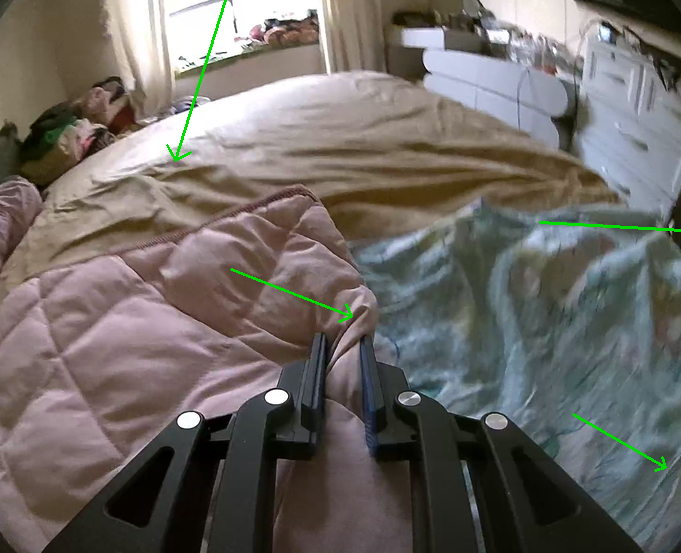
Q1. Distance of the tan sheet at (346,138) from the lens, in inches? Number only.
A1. 16.7

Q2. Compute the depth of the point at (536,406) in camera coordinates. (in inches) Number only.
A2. 4.9

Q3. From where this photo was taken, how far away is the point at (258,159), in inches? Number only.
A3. 16.0

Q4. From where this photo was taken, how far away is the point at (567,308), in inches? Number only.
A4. 6.7

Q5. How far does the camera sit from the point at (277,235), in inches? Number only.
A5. 5.6

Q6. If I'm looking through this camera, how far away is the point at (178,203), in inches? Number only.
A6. 13.7

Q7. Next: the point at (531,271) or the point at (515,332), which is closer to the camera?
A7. point at (515,332)

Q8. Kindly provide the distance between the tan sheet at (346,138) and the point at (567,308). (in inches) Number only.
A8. 15.5

